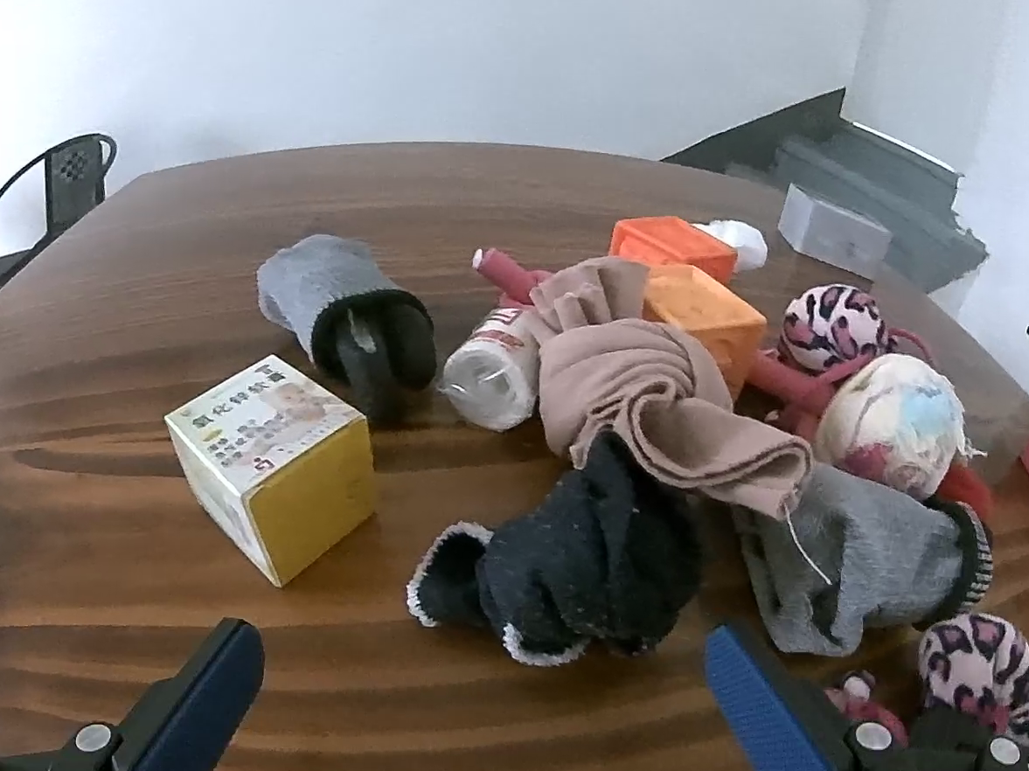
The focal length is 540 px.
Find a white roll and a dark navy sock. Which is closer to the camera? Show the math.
White roll: pixel (490, 369), depth ~ 19.6 cm
Dark navy sock: pixel (564, 561), depth ~ 12.9 cm
Comparison: 12.9 < 19.6
Closer: dark navy sock
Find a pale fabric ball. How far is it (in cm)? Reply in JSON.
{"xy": [896, 413], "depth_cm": 15.4}
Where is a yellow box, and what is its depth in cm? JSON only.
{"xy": [275, 456], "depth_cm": 14.0}
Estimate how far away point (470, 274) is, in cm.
32.3
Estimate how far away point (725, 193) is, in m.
0.58
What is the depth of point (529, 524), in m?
0.14
